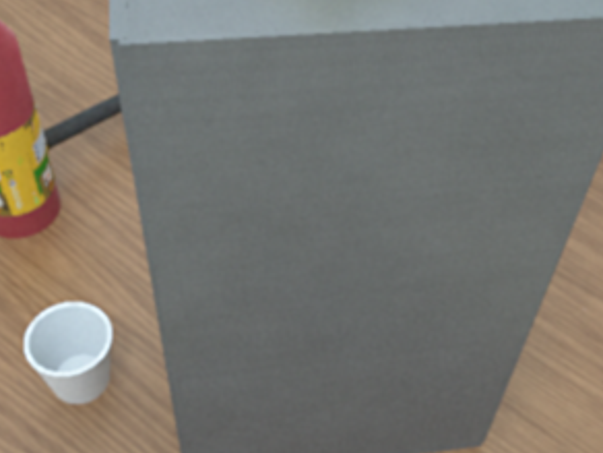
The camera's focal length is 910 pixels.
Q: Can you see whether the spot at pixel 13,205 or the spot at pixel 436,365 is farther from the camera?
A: The spot at pixel 13,205
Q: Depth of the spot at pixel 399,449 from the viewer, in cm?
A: Approx. 85.7 cm
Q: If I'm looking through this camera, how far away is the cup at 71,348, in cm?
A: Approx. 91.5 cm
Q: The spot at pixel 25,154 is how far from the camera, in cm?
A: Approx. 93.5 cm
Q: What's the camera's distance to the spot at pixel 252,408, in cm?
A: Approx. 75.1 cm
